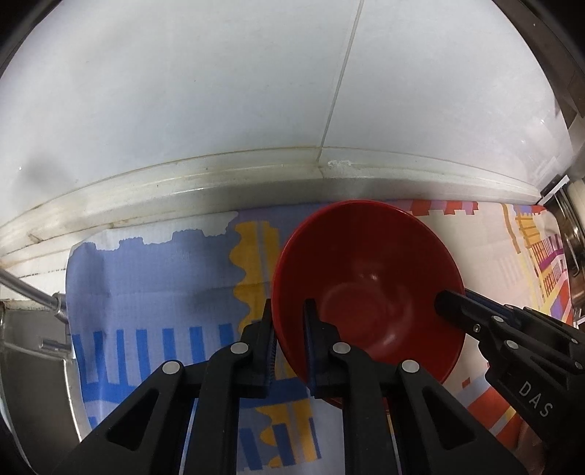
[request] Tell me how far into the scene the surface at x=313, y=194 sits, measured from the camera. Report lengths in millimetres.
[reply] approx. 176 millimetres
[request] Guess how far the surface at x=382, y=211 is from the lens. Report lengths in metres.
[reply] approx. 0.130 metres
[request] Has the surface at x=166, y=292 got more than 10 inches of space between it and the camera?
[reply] no
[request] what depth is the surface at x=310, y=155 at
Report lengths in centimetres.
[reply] approx. 15.6 centimetres
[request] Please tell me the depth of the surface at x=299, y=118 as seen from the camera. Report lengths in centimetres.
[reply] approx. 12.6 centimetres
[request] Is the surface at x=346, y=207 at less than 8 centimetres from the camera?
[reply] no
